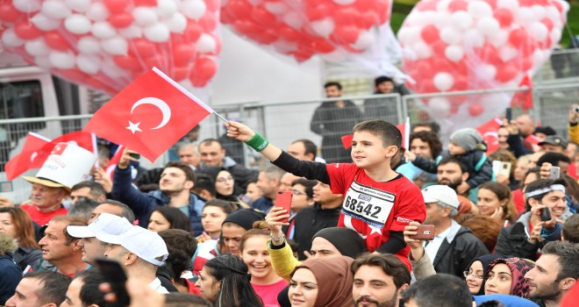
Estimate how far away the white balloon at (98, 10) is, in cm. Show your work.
Edge pixels: (85, 12), (108, 12)
True span ≈ 24.4 cm
Span in the image = 108 − 85 = 23 px
Focal length ≈ 1070 px
Distance = focal length × true span / span in the image = 1070 × 24.4 / 23 = 1135.1 cm
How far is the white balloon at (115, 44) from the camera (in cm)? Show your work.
Edge pixels: (101, 45), (127, 45)
True span ≈ 29.1 cm
Span in the image = 127 − 101 = 26 px
Distance = focal length × true span / span in the image = 1070 × 29.1 / 26 = 1197.6 cm
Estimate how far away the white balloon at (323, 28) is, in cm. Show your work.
Edge pixels: (310, 25), (334, 25)
True span ≈ 29.1 cm
Span in the image = 334 − 310 = 24 px
Distance = focal length × true span / span in the image = 1070 × 29.1 / 24 = 1297.4 cm
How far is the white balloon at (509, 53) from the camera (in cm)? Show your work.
Edge pixels: (499, 52), (518, 52)
True span ≈ 23.7 cm
Span in the image = 518 − 499 = 19 px
Distance = focal length × true span / span in the image = 1070 × 23.7 / 19 = 1334.7 cm
